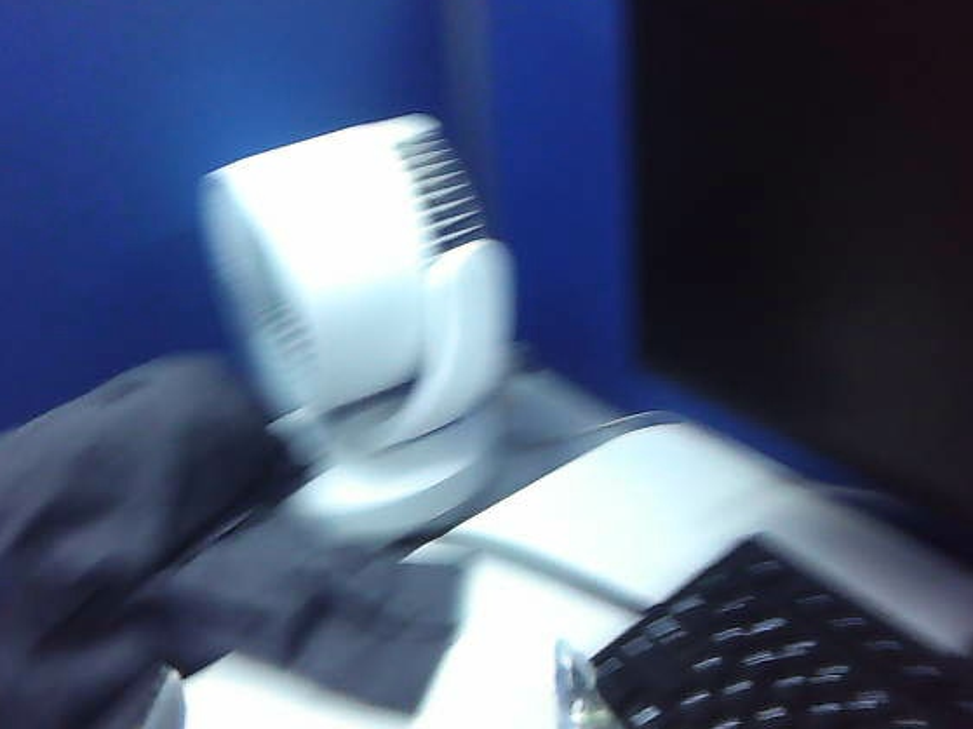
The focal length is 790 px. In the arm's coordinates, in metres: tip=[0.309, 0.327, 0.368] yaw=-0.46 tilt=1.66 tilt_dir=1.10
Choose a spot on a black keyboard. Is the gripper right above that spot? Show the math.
Black keyboard: pixel (752, 679)
Going straight down, the gripper lands: below the image
Offset right in the image ≈ 0.126 m
Offset up in the image ≈ 0.216 m
Image right, in the arm's axes = (cos(yaw), sin(yaw)) = (cos(-0.46), sin(-0.46)) = (0.896, -0.444)
Image up, in the arm's axes = (-sin(yaw), cos(yaw)) = (0.444, 0.896)
Move = offset right × image right + offset up × image up = 0.126 × (0.896, -0.444) + 0.216 × (0.444, 0.896) = (0.209, 0.138) m
Target = tip + move = (0.309, 0.327) + (0.209, 0.138) = (0.518, 0.465) m
Length of the move = √(0.209² + 0.138²) = 0.250 m
Lined up (within 0.02 m)? 0.250 ≥ 0.02, so no
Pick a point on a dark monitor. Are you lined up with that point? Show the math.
Dark monitor: pixel (810, 80)
Going straight down, the gripper lands: below the image
Offset right in the image ≈ 0.148 m
Offset up in the image ≈ 0.249 m
Image right, in the arm's axes = (cos(yaw), sin(yaw)) = (cos(-0.46), sin(-0.46)) = (0.896, -0.444)
Image up, in the arm's axes = (-sin(yaw), cos(yaw)) = (0.444, 0.896)
Move = offset right × image right + offset up × image up = 0.148 × (0.896, -0.444) + 0.249 × (0.444, 0.896) = (0.243, 0.157) m
Target = tip + move = (0.309, 0.327) + (0.243, 0.157) = (0.552, 0.484) m
Length of the move = √(0.243² + 0.157²) = 0.289 m
Lined up (within 0.02 m)? 0.289 ≥ 0.02, so no
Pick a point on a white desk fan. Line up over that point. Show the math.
White desk fan: pixel (362, 272)
Going straight down, the gripper lands: below the image
Offset right in the image ≈ -0.062 m
Offset up in the image ≈ 0.426 m
Image right, in the arm's axes = (cos(yaw), sin(yaw)) = (cos(-0.46), sin(-0.46)) = (0.896, -0.444)
Image up, in the arm's axes = (-sin(yaw), cos(yaw)) = (0.444, 0.896)
Move = offset right × image right + offset up × image up = -0.062 × (0.896, -0.444) + 0.426 × (0.444, 0.896) = (0.134, 0.409) m
Target = tip + move = (0.309, 0.327) + (0.134, 0.409) = (0.443, 0.736) m
Length of the move = √(0.134² + 0.409²) = 0.430 m
Lined up before moving (within 0.02 m)? 0.430 ≥ 0.02, so no
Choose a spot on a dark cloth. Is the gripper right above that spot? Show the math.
Dark cloth: pixel (100, 545)
Going straight down, the gripper lands: below the image
Offset right in the image ≈ -0.227 m
Offset up in the image ≈ 0.302 m
Image right, in the arm's axes = (cos(yaw), sin(yaw)) = (cos(-0.46), sin(-0.46)) = (0.896, -0.444)
Image up, in the arm's axes = (-sin(yaw), cos(yaw)) = (0.444, 0.896)
Move = offset right × image right + offset up × image up = -0.227 × (0.896, -0.444) + 0.302 × (0.444, 0.896) = (-0.069, 0.371) m
Target = tip + move = (0.309, 0.327) + (-0.069, 0.371) = (0.240, 0.698) m
Length of the move = √((-0.069)² + 0.371²) = 0.377 m
Lined up (within 0.02 m)? 0.377 ≥ 0.02, so no
